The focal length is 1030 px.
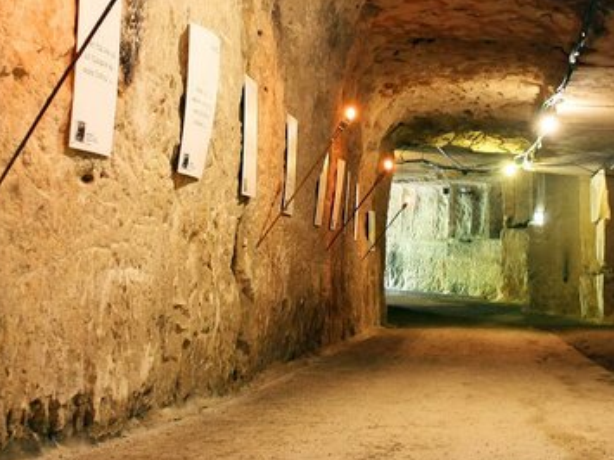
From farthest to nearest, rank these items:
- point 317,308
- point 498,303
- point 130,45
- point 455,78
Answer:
point 498,303 → point 455,78 → point 317,308 → point 130,45

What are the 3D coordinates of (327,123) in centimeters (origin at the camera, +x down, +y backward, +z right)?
(-100, -954, 19)

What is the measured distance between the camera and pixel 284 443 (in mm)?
4257

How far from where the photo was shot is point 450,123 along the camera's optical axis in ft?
50.0

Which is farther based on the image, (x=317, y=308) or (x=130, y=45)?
(x=317, y=308)

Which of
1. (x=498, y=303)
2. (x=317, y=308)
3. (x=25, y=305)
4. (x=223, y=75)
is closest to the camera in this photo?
(x=25, y=305)

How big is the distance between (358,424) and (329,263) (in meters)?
5.62

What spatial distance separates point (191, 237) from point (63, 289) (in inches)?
62.5

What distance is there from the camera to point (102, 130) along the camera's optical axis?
408 centimetres

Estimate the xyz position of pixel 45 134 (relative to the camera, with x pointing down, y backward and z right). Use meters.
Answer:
(-0.35, -3.68, -0.94)

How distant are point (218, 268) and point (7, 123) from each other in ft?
8.77

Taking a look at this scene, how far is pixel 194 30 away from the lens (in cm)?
515

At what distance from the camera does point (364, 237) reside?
44.9 feet

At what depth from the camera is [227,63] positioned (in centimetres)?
590

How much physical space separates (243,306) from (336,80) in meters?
3.59

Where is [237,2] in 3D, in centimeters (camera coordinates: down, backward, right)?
(-136, -606, -41)

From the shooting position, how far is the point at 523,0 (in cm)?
900

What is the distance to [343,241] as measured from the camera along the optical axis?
1149 cm

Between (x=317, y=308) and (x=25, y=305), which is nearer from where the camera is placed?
(x=25, y=305)

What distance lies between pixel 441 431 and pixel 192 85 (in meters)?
2.05

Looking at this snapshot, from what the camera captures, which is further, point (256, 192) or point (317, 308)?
point (317, 308)

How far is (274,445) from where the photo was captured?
13.8ft

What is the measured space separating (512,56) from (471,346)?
3172 millimetres
